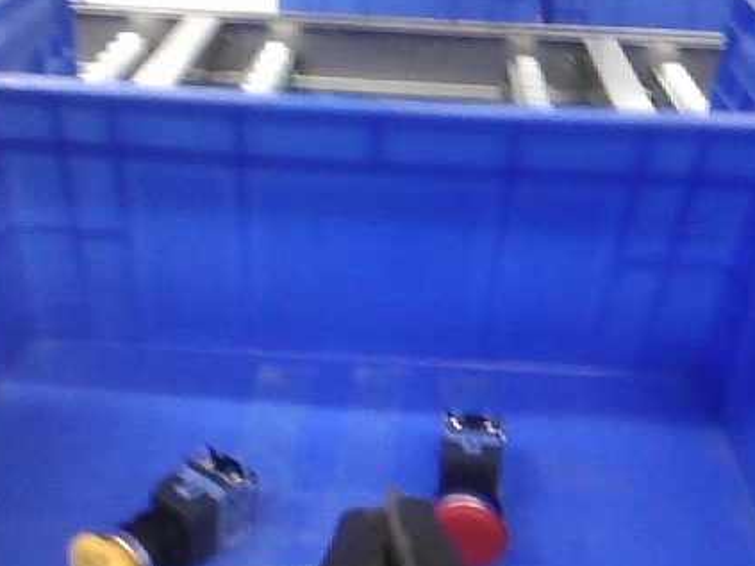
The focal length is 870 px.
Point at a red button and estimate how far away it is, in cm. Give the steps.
Position in the image: (477, 529)
Endpoints: (455, 494), (495, 562)
Apparent size = √((495 − 455)² + (562 − 494)²) = 79 px
True size ≈ 3.2 cm
Depth = focal length × true size / apparent size = 870 × 3.2 / 79 = 35.2 cm
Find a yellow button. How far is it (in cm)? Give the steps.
Position in the image: (104, 565)
Endpoints: (70, 562), (140, 562)
Apparent size = 140 − 70 = 70 px
True size ≈ 2.8 cm
Depth = focal length × true size / apparent size = 870 × 2.8 / 70 = 34.8 cm
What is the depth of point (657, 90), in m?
0.898
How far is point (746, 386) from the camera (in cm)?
42.3
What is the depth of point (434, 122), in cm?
40.9
